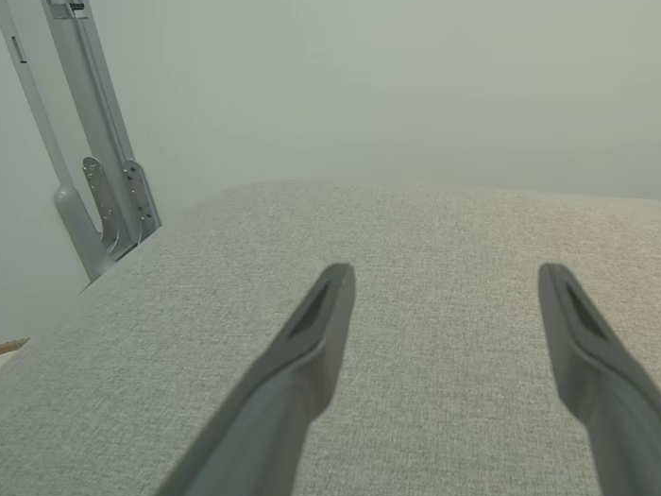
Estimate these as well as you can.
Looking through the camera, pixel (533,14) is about 60.9 cm away.
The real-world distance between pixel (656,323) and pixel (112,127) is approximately 89.3 cm.
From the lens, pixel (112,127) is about 88.7 cm away.
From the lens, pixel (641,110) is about 62.6 cm away.
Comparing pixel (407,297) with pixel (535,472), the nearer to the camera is pixel (535,472).
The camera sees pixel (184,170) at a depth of 90.9 cm.
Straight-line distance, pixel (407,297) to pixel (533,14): 53.3 cm.
